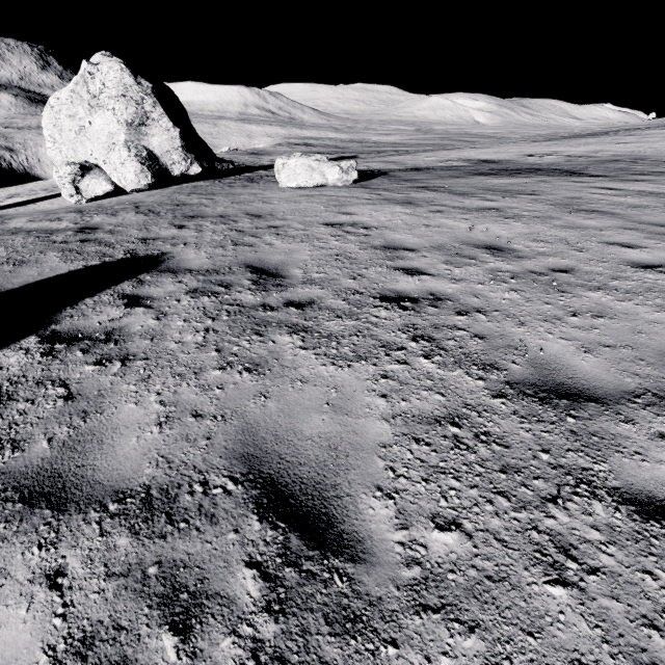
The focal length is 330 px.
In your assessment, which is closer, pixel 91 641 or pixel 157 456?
pixel 91 641

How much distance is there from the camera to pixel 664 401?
9.26 ft

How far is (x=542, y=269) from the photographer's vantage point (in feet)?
17.2

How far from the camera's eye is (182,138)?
16312 millimetres

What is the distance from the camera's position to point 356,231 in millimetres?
7398

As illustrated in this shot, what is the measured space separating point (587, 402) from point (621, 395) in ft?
1.16

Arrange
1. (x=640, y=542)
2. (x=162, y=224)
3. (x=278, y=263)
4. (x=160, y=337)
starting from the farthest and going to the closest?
(x=162, y=224) → (x=278, y=263) → (x=160, y=337) → (x=640, y=542)

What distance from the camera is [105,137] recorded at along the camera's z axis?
14984 mm

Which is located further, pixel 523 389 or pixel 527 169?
pixel 527 169

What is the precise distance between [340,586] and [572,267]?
5.66 meters

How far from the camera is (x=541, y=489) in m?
2.19

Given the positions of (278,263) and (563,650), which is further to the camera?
(278,263)

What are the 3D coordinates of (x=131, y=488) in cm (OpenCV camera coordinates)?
(-136, 106, 225)

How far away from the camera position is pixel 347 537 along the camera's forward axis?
6.47 feet

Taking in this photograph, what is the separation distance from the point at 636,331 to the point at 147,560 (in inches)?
195

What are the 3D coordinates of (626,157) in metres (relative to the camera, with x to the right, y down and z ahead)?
(13.57, -8.10, 15.38)

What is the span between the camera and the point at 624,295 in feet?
14.5

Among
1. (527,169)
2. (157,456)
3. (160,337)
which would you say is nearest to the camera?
(157,456)

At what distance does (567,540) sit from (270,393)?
231 centimetres

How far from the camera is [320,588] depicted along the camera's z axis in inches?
69.2

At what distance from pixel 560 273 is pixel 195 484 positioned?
5580 millimetres

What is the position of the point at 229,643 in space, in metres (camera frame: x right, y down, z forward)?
(-0.49, 1.47, 1.57)

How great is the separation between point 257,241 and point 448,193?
22.4 ft
